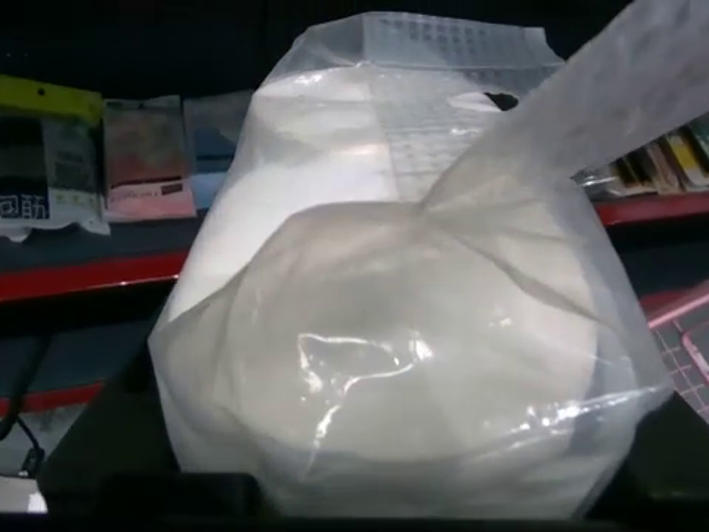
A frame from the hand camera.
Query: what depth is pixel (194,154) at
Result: 657 mm
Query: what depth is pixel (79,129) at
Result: 659 mm
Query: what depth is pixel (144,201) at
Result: 624 mm
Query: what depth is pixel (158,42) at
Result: 670 mm
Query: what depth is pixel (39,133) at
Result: 617 mm
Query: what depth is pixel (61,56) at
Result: 654 mm
